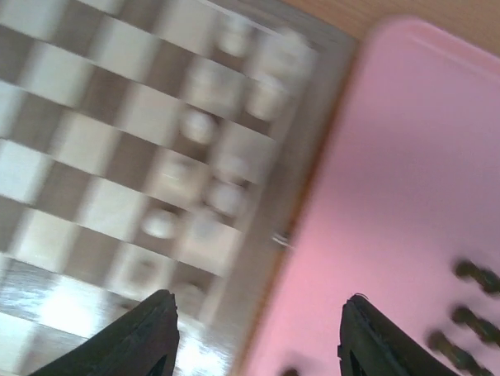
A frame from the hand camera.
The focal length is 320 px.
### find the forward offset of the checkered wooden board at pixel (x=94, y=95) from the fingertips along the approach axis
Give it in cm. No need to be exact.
Roughly 13 cm ahead of the tips.

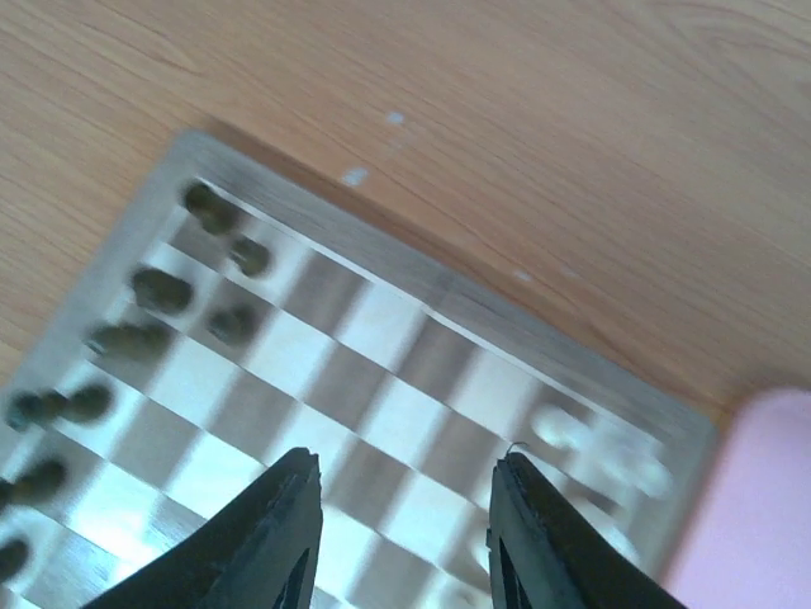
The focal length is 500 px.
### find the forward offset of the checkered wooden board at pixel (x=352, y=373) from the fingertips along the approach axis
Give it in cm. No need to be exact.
Roughly 11 cm ahead of the tips.

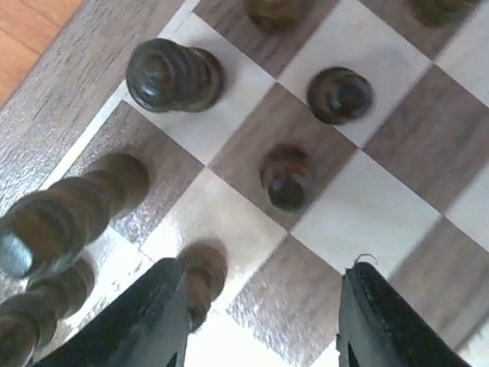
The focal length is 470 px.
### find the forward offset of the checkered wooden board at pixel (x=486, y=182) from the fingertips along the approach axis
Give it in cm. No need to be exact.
Roughly 4 cm ahead of the tips.

